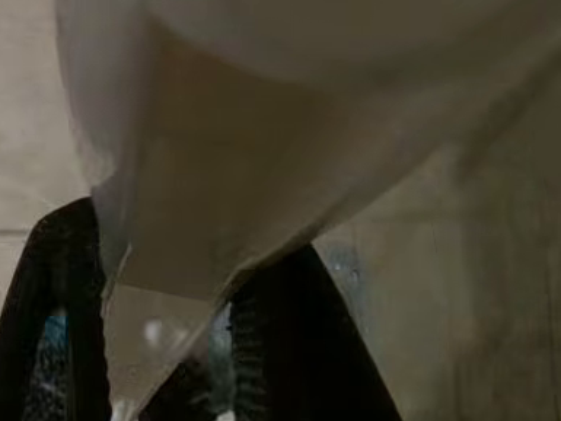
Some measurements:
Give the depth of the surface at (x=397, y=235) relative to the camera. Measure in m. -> 0.806 m
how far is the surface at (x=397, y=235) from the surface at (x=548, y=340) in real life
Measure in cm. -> 15.0 cm
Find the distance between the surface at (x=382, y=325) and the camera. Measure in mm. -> 785 mm
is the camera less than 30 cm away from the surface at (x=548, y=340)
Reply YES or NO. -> NO
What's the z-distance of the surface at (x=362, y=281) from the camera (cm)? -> 78.6 cm
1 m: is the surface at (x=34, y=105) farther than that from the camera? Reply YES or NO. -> NO
